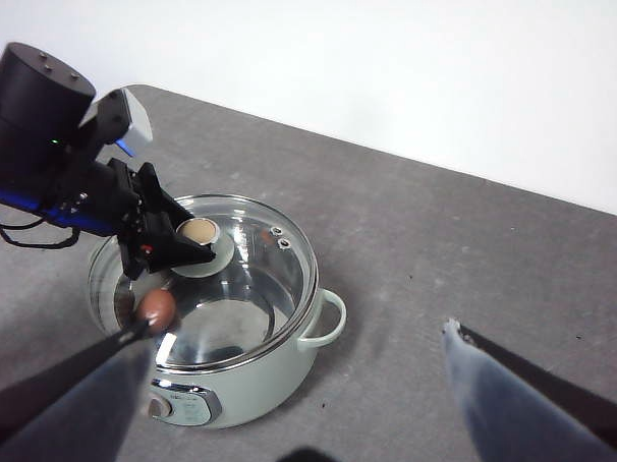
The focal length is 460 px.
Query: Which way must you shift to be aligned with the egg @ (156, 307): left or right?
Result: left
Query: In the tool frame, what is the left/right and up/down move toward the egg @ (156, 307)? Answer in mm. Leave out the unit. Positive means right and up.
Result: (-167, -195)
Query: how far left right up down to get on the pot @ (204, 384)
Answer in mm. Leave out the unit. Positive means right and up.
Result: (-88, -206)
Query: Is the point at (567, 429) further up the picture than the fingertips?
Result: no
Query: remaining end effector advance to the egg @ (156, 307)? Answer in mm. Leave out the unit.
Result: 361
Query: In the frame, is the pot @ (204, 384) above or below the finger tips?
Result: below
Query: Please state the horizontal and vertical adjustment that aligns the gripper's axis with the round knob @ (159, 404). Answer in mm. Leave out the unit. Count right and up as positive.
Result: (-133, -232)
